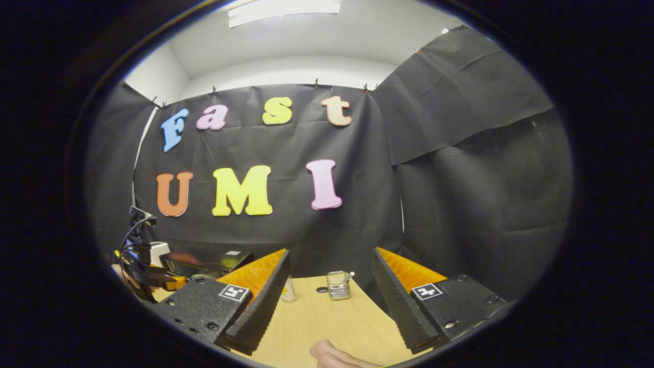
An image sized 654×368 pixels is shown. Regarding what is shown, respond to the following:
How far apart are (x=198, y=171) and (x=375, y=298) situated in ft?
4.686

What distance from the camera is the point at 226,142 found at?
824mm

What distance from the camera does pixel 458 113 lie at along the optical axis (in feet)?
1.644

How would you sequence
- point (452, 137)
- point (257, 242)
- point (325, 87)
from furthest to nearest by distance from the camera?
point (325, 87), point (257, 242), point (452, 137)

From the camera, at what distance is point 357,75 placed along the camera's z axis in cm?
116.8

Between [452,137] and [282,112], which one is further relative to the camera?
[282,112]

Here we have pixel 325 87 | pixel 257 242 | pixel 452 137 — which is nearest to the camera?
pixel 452 137

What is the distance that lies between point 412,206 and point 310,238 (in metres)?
0.609

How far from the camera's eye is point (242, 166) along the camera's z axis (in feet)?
2.740

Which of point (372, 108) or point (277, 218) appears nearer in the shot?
point (277, 218)

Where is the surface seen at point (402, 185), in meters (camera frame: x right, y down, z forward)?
(0.452, -0.014, 0.933)

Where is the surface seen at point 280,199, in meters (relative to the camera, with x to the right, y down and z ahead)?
(-0.259, 0.069, 0.860)

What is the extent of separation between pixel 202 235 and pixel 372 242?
99.6 centimetres

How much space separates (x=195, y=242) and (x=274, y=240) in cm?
49.5

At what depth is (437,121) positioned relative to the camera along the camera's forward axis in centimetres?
63.1

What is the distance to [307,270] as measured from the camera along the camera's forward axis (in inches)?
32.07

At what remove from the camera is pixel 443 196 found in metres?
0.651

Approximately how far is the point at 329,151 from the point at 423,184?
0.579m

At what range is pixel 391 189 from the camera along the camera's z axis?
961 millimetres

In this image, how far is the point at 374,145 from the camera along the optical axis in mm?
998

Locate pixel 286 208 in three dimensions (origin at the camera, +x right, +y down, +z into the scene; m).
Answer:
(-0.225, 0.128, 0.856)

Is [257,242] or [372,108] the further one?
[372,108]

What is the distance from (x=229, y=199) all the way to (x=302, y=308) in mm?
715
